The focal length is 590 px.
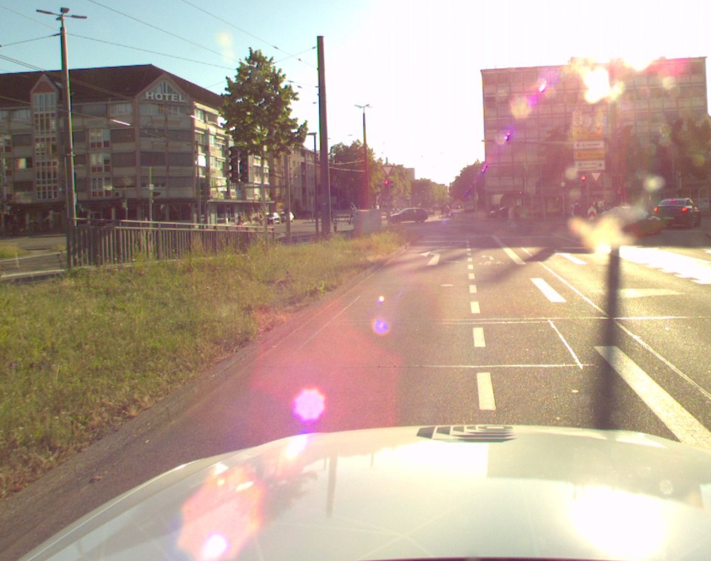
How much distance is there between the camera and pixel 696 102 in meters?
66.9

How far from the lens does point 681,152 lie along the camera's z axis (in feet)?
224

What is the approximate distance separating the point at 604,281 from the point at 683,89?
233ft

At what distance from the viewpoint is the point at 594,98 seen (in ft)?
232

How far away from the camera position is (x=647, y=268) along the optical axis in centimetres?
1306

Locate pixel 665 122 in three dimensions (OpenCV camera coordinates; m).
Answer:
(39.43, -19.61, 68.48)

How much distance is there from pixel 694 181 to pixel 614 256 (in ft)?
210

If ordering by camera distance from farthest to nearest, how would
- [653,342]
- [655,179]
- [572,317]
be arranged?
[655,179], [572,317], [653,342]

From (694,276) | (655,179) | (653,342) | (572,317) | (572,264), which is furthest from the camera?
(655,179)

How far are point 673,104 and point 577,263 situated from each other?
67457 millimetres

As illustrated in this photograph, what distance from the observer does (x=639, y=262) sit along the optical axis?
14473mm

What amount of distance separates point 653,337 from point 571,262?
8.68 metres

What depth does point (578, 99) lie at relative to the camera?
7120 cm

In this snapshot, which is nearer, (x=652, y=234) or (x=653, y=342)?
(x=653, y=342)

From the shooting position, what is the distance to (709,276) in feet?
36.7

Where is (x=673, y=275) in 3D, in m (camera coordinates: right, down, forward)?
(6.81, -0.05, 11.84)

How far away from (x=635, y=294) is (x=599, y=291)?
2.05 feet

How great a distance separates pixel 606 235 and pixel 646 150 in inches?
1798

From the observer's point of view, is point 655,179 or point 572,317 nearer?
point 572,317

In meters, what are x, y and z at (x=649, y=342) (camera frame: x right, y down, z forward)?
(3.16, 0.70, 6.08)

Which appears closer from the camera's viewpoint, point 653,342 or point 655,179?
point 653,342

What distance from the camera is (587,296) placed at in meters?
9.36

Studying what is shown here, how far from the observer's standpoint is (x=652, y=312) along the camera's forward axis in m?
7.74
